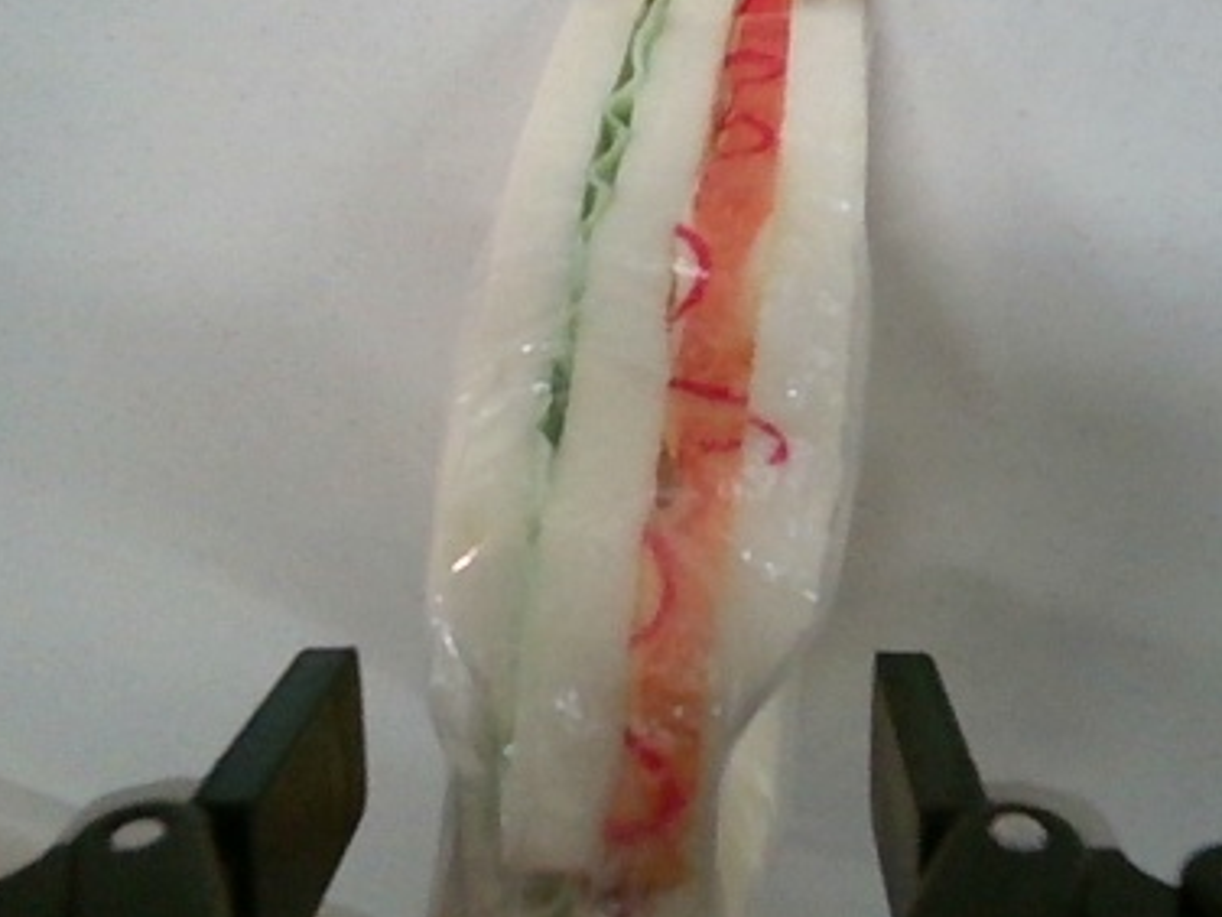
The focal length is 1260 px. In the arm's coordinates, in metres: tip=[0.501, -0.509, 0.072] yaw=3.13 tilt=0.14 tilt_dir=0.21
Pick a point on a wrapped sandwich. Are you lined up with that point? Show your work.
Wrapped sandwich: at (661, 473)
Spot straight below the gripper: (624, 697)
Gap right in the picture ≈ 0.007 m
Gap up in the picture ≈ 0.035 m
Picture right, in the arm's axes = (cos(yaw), sin(yaw)) = (cos(3.13), sin(3.13)) = (-1.000, 0.012)
Picture up, in the arm's axes = (-sin(yaw), cos(yaw)) = (-0.012, -1.000)
Move = gap right * picture right + gap up * picture up = 0.007 * (-1.000, 0.012) + 0.035 * (-0.012, -1.000) = (-0.007, -0.035) m
Target = tip + move = (0.501, -0.509) + (-0.007, -0.035) = (0.494, -0.544) m
Length of the move = sqrt((-0.007)^2 + (-0.035)^2) = 0.036 m
Lined up (within 0.02 m)? 0.036 >= 0.02, so no
